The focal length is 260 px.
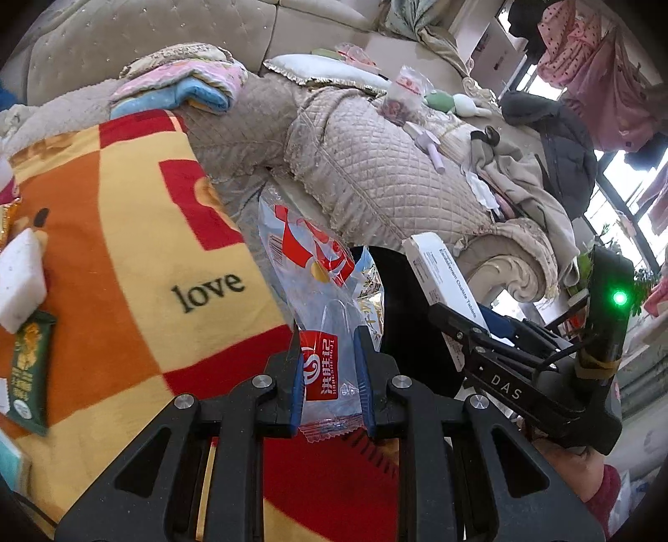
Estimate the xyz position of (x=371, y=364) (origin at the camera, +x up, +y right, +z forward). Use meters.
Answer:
(-0.034, 0.016, 0.092)

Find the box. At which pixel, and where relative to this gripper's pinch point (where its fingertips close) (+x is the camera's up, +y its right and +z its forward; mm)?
(443,271), offset (36, 95, 71)

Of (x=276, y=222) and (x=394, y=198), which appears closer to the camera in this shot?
(x=276, y=222)

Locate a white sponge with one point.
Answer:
(21, 284)

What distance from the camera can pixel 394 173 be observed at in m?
0.71

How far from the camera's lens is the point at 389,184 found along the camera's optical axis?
0.71 m

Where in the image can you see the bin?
(397,309)

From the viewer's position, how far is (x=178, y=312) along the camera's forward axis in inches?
6.39

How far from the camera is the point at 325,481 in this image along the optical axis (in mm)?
124

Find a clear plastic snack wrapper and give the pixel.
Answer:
[309, 271]

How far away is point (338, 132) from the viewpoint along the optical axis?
2.768ft

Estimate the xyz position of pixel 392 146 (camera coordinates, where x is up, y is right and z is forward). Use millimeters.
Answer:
(412, 202, 748)

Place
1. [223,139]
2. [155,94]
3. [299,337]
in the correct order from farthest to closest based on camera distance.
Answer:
[223,139] > [155,94] > [299,337]

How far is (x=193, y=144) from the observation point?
0.76 metres

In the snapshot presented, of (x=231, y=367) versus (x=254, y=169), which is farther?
(x=254, y=169)

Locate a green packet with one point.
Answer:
(29, 367)

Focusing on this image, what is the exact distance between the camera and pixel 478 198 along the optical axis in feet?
2.48

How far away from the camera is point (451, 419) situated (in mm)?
64

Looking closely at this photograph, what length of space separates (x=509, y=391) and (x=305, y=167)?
1.03 metres

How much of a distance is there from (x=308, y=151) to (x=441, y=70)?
1002mm

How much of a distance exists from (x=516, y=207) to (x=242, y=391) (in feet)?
3.15

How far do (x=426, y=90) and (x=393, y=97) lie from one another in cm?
15.6
